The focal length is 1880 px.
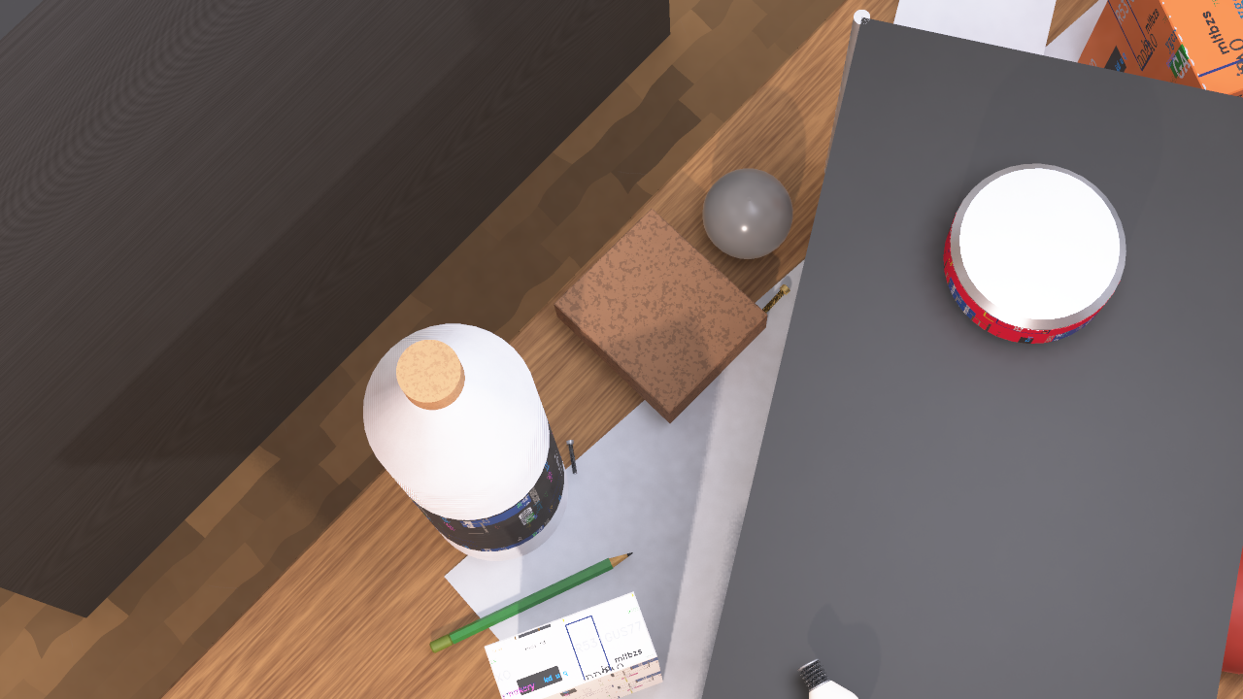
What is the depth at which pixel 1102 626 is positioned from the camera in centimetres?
90.1

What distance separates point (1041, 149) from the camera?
0.962 metres

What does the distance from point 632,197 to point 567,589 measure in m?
0.872

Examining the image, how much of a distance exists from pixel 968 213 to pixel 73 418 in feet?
2.821

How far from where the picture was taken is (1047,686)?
2.937ft

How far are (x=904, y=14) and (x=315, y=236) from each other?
24.29 inches

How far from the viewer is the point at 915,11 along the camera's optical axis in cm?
123.5

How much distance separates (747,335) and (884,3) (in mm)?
255

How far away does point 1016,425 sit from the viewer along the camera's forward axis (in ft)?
3.042

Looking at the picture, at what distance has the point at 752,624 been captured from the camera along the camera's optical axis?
90.8 centimetres

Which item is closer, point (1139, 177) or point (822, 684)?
point (822, 684)

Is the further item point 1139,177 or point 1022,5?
point 1022,5

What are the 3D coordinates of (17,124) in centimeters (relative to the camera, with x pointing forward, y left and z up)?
(114.4, 36.7, 13.7)

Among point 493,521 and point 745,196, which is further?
point 745,196

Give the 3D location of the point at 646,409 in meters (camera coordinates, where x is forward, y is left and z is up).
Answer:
(1.178, -0.015, -0.037)

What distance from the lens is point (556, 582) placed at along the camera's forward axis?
1148 millimetres

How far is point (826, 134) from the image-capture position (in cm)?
122.1
